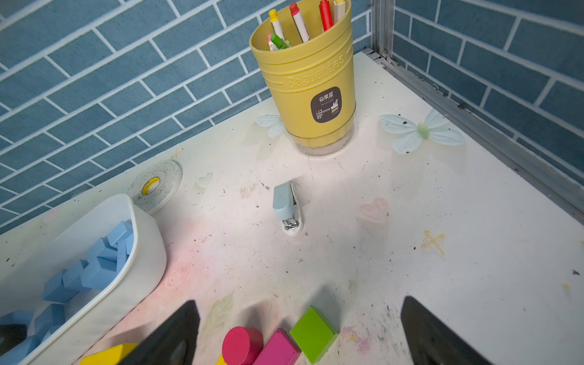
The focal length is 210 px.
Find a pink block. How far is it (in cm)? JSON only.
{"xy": [242, 347], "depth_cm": 19.5}
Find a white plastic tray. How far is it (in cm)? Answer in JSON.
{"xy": [96, 309], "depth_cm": 24.2}
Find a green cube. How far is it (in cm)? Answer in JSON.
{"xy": [313, 332], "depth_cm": 18.5}
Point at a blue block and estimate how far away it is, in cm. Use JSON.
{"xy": [98, 274], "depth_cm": 30.4}
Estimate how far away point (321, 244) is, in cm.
25.8
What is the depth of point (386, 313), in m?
0.202
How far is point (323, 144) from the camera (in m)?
0.304
